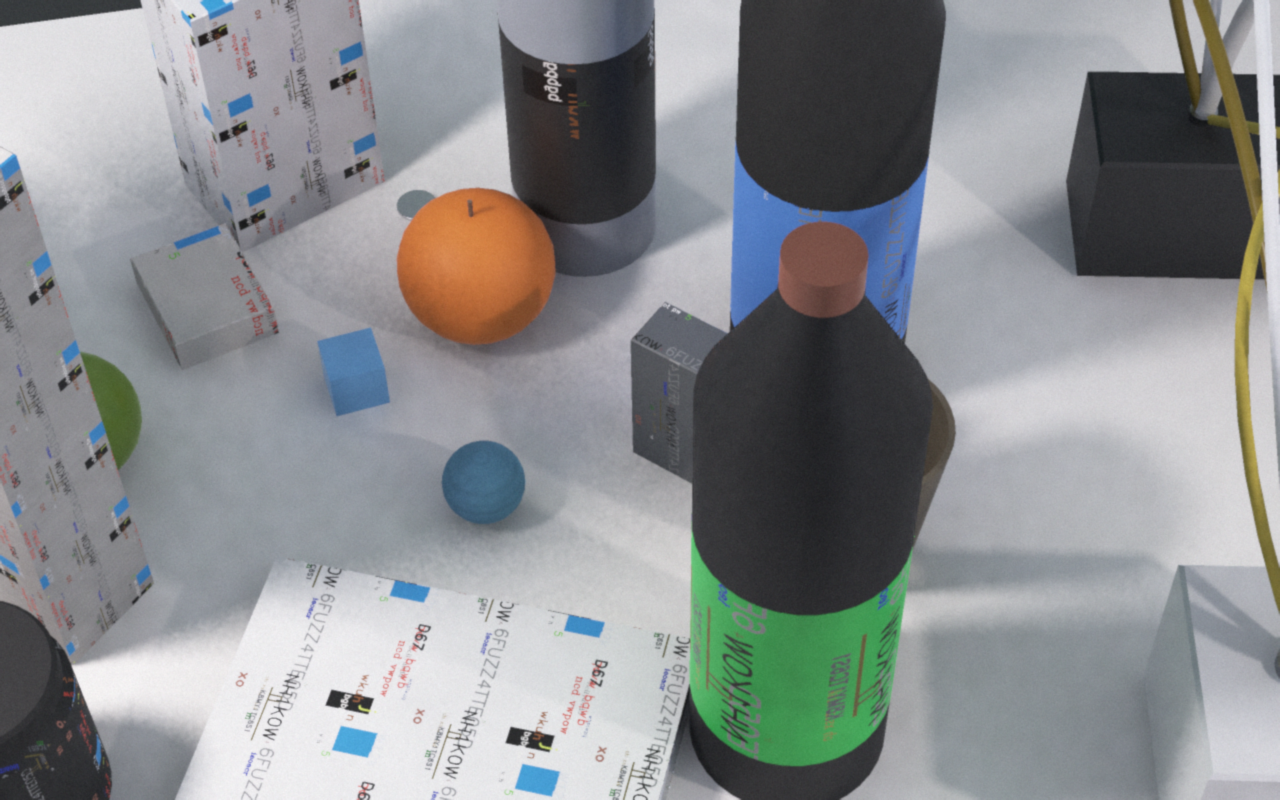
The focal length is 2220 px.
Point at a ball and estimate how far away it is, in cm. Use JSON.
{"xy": [483, 482], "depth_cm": 103.8}
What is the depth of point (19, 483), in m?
0.92
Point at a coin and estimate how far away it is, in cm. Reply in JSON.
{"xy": [413, 203], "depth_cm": 119.9}
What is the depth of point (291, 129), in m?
1.14
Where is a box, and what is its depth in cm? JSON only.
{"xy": [204, 296], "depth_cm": 113.3}
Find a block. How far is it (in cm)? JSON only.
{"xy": [353, 371], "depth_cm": 109.2}
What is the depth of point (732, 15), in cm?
129.4
